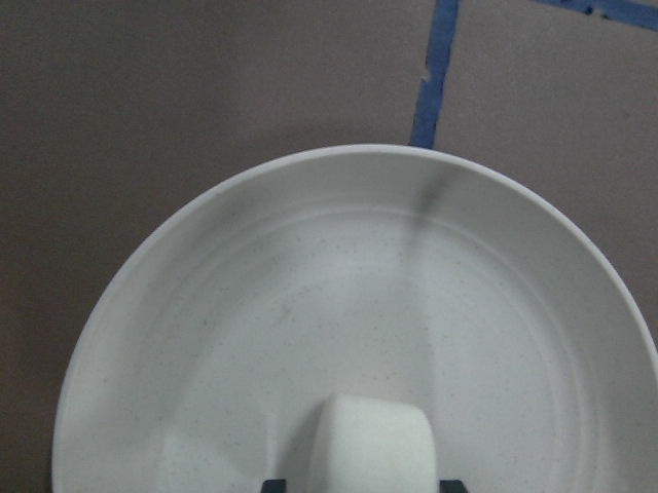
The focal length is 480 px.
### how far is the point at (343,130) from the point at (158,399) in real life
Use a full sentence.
A straight line from the point at (158,399) to the point at (343,130) would be 11.8cm long.

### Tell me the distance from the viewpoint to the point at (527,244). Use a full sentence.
Measured from the camera, the point at (527,244) is 16.9cm away.

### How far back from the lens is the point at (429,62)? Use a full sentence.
From where the picture was taken, the point at (429,62) is about 18.7cm away.

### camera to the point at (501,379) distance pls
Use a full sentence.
The point at (501,379) sits 17.8cm from the camera.

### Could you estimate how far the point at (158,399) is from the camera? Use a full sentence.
The point at (158,399) has a depth from the camera of 16.4cm.

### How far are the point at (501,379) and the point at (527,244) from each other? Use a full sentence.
The point at (501,379) and the point at (527,244) sit about 5.1cm from each other.

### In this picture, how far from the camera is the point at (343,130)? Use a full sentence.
From the lens, the point at (343,130) is about 18.3cm away.

